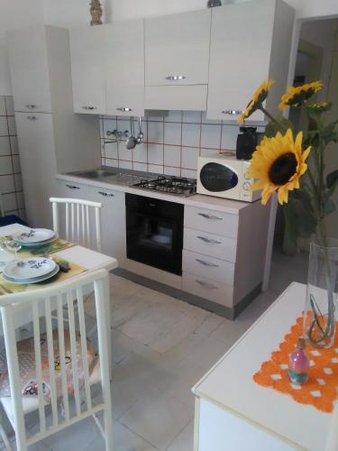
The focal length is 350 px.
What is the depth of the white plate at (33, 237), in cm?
185.8
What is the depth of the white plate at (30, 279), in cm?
140.4
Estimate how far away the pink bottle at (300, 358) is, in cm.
89.0
